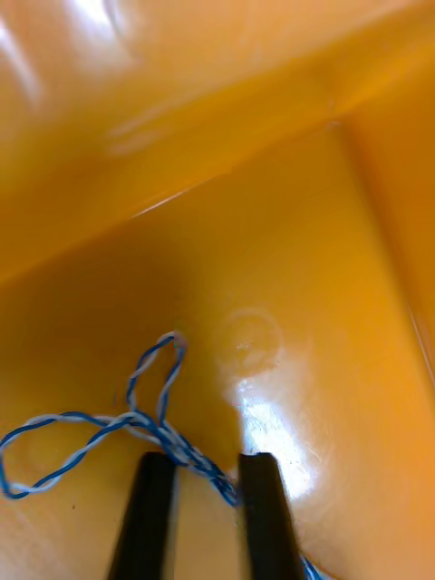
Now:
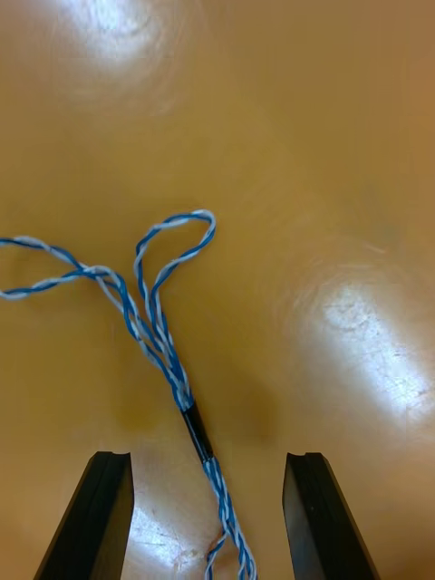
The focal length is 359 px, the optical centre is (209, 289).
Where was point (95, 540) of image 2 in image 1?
on the gripper
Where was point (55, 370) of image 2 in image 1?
out of view
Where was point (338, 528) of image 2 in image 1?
on the gripper
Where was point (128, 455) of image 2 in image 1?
on the gripper
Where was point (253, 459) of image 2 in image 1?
out of view
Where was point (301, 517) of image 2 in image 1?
on the gripper
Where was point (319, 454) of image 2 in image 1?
on the gripper
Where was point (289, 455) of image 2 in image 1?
on the gripper
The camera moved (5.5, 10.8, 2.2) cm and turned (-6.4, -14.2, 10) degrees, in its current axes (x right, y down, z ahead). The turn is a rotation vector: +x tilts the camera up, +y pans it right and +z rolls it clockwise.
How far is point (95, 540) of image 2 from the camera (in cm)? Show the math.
In image 1: it moves with the camera, so can't triangulate
Depth ≈ 7.2 cm
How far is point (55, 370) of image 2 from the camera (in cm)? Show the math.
In image 1: out of view, so can't triangulate
Depth ≈ 11.0 cm
